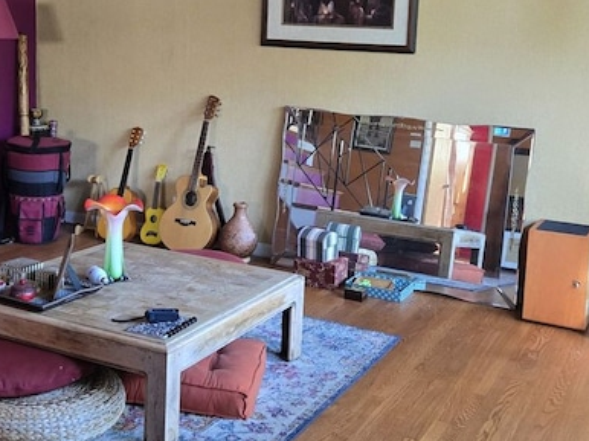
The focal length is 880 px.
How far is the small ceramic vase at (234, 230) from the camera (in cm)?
494.9
